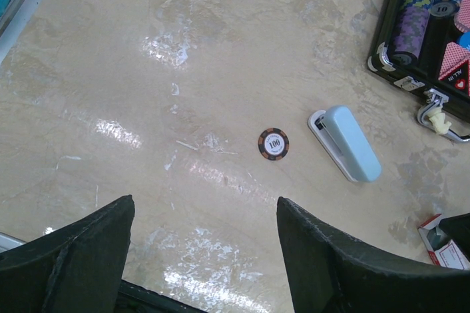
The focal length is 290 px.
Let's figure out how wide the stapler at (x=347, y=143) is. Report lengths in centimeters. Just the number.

4.8

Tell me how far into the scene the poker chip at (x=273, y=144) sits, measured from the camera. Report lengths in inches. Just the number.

13.8

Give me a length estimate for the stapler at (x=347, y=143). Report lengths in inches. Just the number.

4.1

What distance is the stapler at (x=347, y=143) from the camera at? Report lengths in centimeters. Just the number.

32.6

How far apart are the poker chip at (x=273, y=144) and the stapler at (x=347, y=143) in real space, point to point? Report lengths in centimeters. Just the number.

8.3

